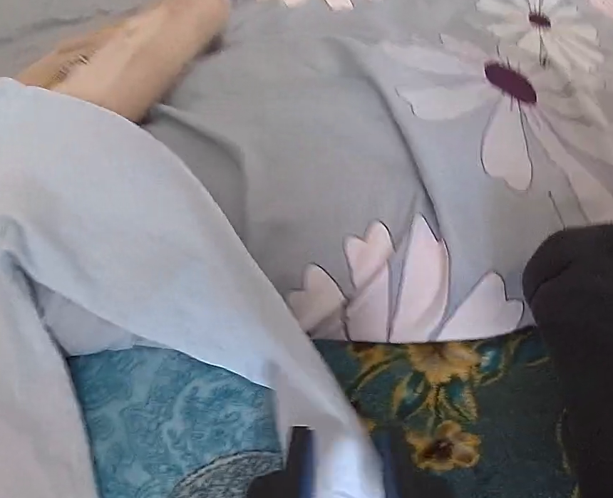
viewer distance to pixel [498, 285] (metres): 0.213
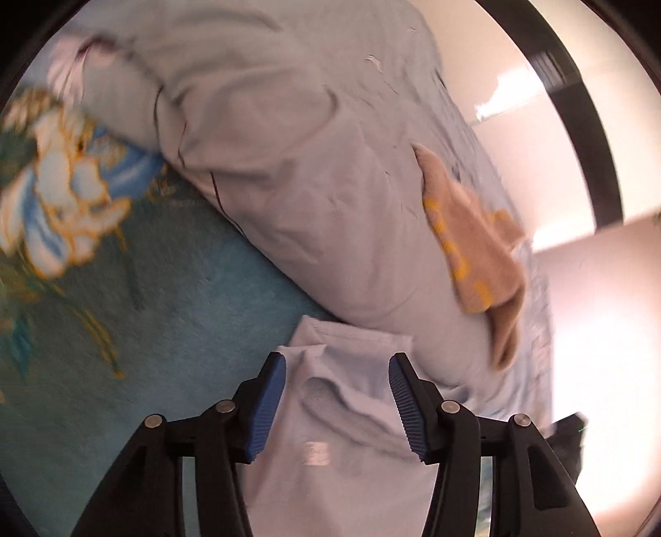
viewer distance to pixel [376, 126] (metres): 0.295
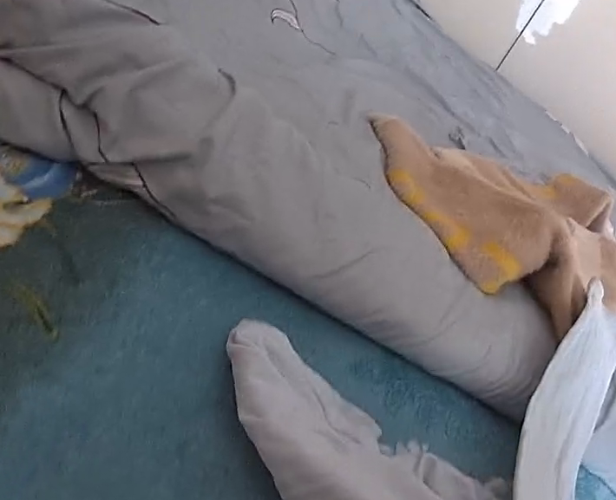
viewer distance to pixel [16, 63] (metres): 0.391
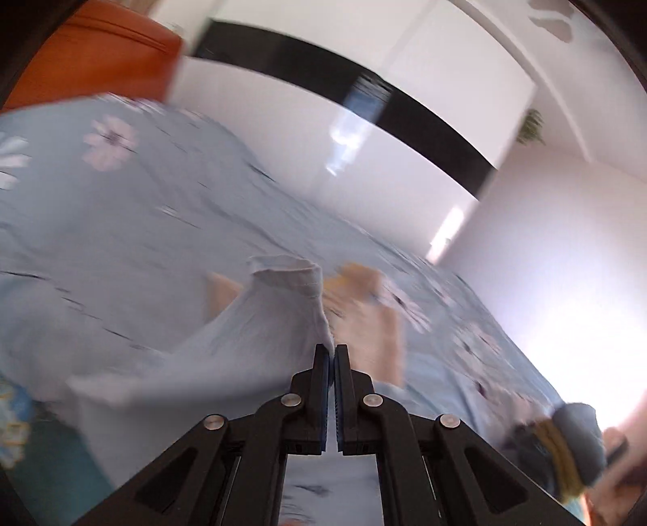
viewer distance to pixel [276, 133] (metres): 1.071
